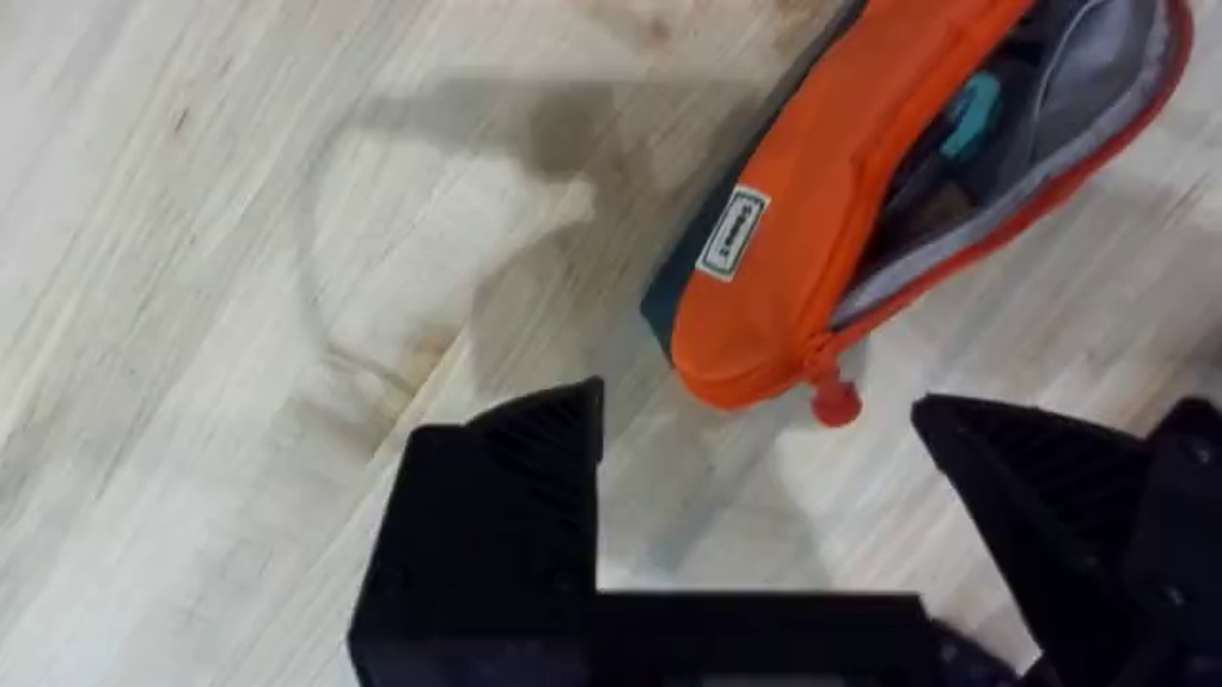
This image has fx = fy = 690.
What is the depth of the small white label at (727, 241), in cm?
27.0
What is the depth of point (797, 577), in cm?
36.2
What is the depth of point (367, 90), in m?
0.299
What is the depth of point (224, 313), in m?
0.314
